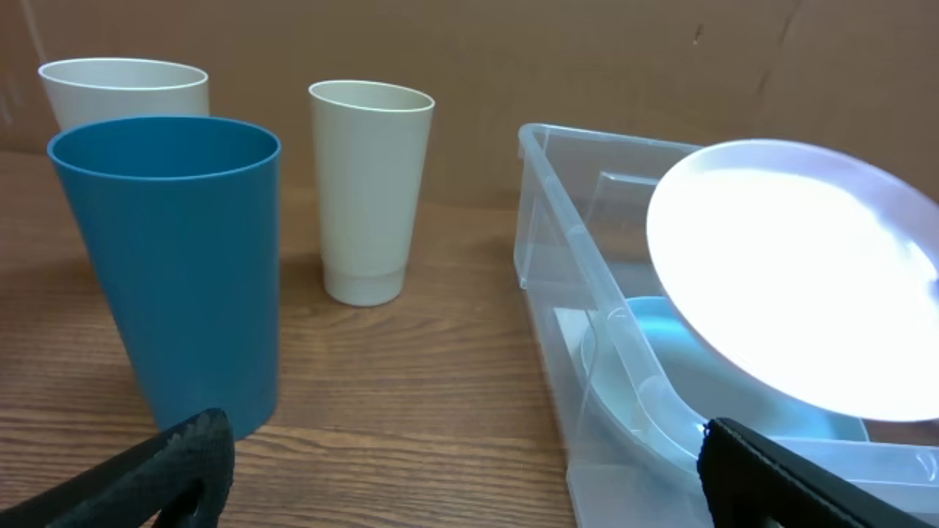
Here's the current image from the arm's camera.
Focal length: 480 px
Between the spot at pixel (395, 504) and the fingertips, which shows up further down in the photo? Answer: In the photo, the spot at pixel (395, 504) appears further down.
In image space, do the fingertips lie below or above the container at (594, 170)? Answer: The fingertips appear below the container at (594, 170) in the picture.
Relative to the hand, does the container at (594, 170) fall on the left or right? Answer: Right.
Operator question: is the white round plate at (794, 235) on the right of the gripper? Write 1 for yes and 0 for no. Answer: 1
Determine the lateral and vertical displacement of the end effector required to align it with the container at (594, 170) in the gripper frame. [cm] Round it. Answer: It's 12 centimetres right and 5 centimetres down in the gripper's frame.
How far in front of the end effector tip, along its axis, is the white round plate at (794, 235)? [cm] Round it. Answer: 20 centimetres from the fingertips.
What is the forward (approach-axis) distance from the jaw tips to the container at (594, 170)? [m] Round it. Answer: 0.41 metres forward.
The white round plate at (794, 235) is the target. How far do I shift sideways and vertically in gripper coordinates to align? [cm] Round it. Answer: You'd move 20 centimetres right and 4 centimetres down.
